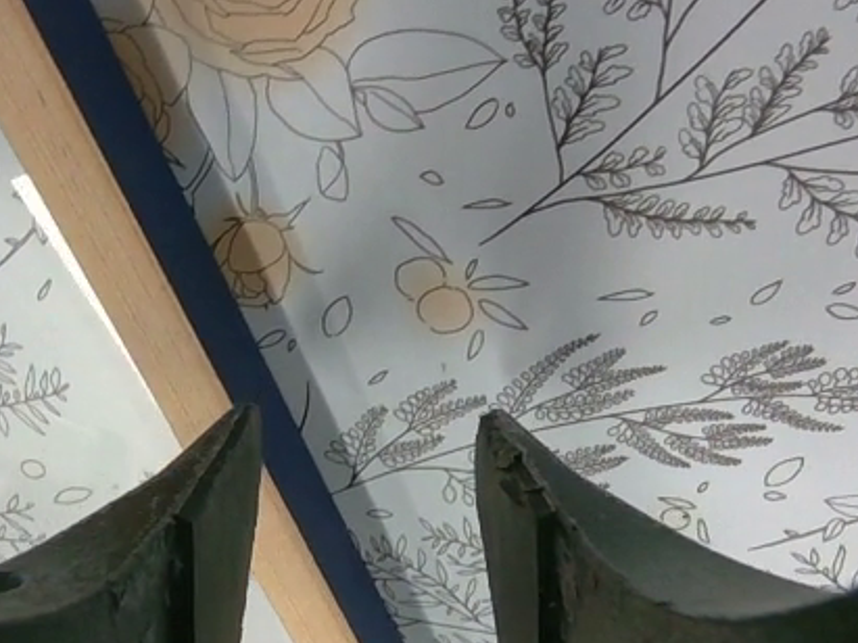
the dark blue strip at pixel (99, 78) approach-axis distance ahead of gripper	5 centimeters
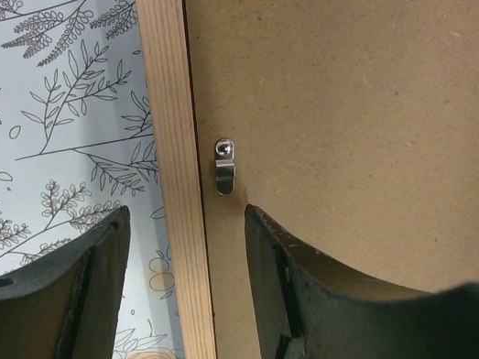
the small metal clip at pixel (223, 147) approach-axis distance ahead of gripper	2 centimeters
